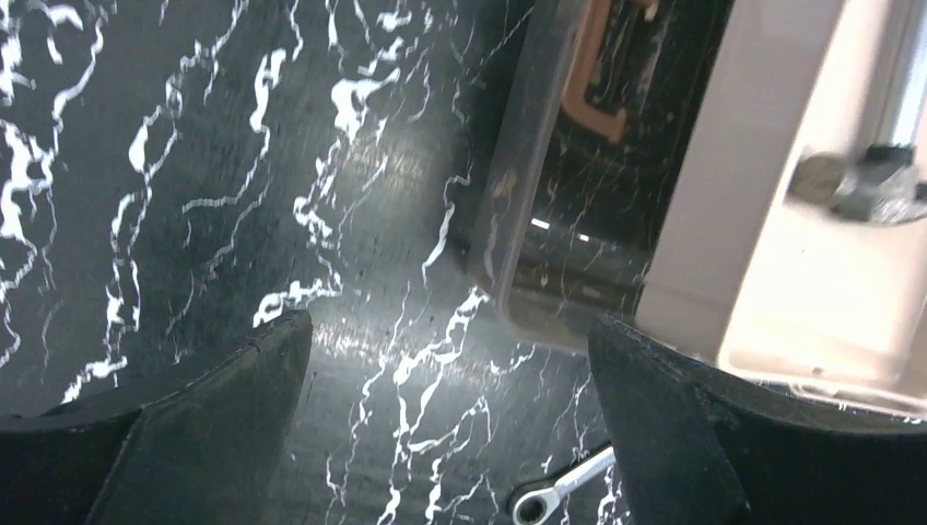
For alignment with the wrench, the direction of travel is right.
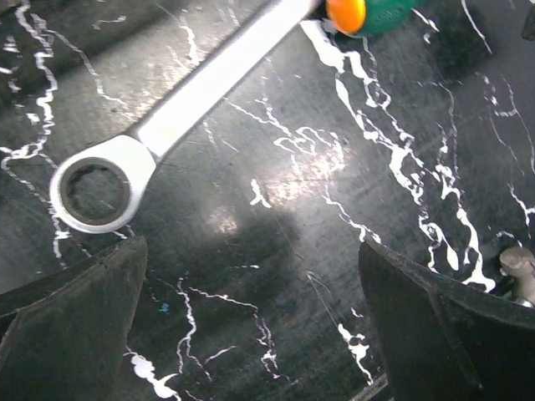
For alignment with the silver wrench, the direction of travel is left.
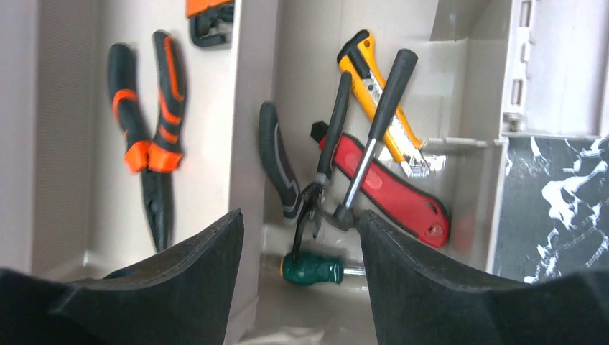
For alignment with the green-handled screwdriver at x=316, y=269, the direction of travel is right.
